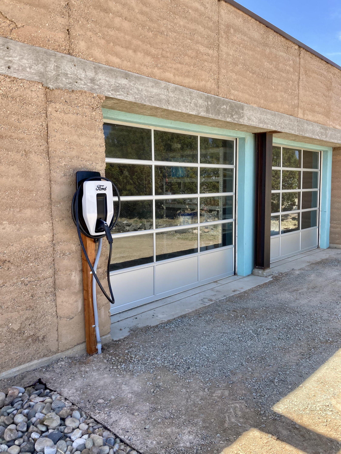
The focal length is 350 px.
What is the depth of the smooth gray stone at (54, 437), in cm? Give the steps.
Edges: (50, 439), (59, 431)
Actual size ≈ 8.4 cm
Apparent size = √((59 - 50)² + (439 - 431)²) = 12 px
Distance from the camera = focal length × actual size / apparent size = 350 × 8.4 / 12 = 245.0 cm
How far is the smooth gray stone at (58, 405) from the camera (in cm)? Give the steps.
Edges: (51, 406), (64, 403)
Actual size ≈ 11.0 cm
Apparent size = √((64 - 51)² + (406 - 403)²) = 13 px
Distance from the camera = focal length × actual size / apparent size = 350 × 11.0 / 13 = 296.2 cm
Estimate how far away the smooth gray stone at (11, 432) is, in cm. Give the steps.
Edges: (10, 424), (10, 440)
Actual size ≈ 10.9 cm
Apparent size = 440 - 424 = 16 px
Distance from the camera = focal length × actual size / apparent size = 350 × 10.9 / 16 = 238.4 cm
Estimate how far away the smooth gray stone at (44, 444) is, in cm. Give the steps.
Edges: (35, 448), (52, 440)
Actual size ≈ 12.7 cm
Apparent size = √((52 - 35)² + (448 - 440)²) = 19 px
Distance from the camera = focal length × actual size / apparent size = 350 × 12.7 / 19 = 233.9 cm
